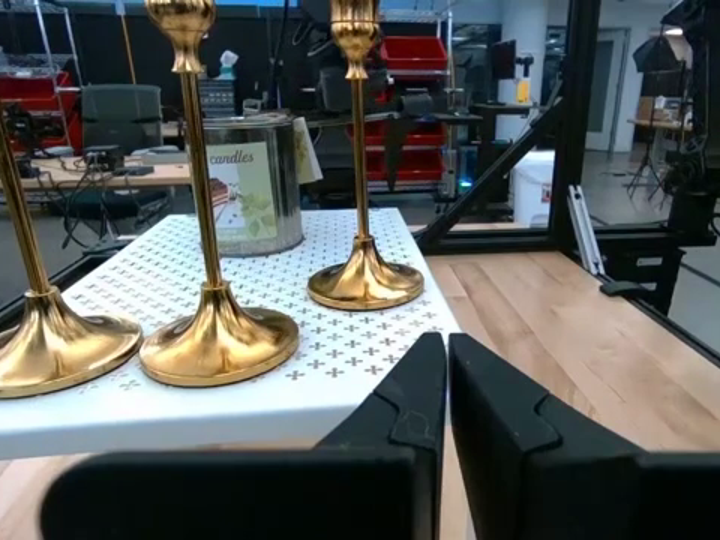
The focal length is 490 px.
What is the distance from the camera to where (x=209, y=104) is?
4.484 meters

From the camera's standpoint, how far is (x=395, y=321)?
0.244 meters

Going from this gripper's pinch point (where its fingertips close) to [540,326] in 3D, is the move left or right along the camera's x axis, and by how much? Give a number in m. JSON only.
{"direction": "right", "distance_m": 0.183}

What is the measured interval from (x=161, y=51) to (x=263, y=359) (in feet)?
14.124

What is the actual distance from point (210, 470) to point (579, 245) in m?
0.769

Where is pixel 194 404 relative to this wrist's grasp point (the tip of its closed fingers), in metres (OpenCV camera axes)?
(-0.081, 0.029, 0.076)

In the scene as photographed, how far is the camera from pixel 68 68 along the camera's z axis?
13.018 ft

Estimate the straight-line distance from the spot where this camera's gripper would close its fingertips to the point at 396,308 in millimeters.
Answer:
151

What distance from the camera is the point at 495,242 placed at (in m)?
0.772

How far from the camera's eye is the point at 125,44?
3846mm

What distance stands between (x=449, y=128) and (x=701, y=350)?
128.68 inches

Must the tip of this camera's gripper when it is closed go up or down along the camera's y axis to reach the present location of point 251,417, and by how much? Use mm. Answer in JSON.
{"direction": "down", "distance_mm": 33}

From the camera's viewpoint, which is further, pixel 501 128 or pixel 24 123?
pixel 501 128

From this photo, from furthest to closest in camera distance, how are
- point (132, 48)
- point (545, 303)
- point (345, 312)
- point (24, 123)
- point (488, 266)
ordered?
point (132, 48) > point (24, 123) > point (488, 266) > point (545, 303) > point (345, 312)

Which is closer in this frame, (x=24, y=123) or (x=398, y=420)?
(x=398, y=420)

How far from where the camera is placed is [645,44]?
432.8cm

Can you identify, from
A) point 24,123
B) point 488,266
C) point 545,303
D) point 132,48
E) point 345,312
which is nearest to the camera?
point 345,312

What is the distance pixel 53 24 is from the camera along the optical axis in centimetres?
391.5

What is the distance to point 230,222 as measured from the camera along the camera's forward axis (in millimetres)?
326

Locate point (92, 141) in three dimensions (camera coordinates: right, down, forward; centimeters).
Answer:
(-149.1, -71.8, 285.1)

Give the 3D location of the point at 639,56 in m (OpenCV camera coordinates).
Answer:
(2.646, -2.025, 4.362)

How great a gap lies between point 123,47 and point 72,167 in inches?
84.43

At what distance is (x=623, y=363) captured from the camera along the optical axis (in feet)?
1.464

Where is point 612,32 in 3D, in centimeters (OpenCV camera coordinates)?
(237.8, -223.9, 436.2)

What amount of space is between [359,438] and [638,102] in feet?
17.756

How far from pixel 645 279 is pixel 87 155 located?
2.106 metres

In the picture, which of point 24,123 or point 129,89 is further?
point 129,89
